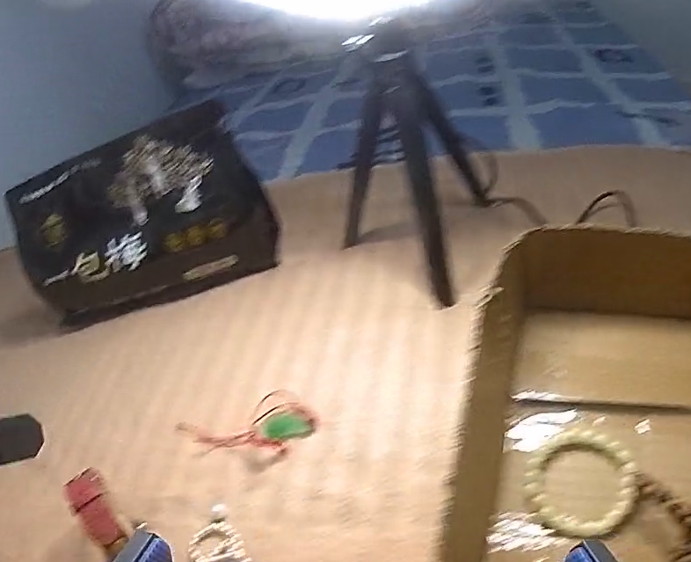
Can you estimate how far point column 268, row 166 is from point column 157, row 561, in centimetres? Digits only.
62.7
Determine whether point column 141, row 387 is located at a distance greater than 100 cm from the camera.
Nope
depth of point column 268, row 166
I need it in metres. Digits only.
0.686
